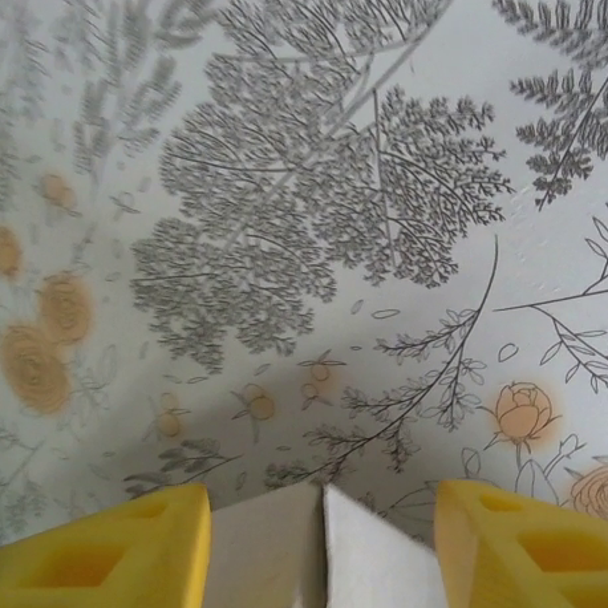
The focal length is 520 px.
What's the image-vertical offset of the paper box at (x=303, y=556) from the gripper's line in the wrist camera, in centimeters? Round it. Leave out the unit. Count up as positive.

-1

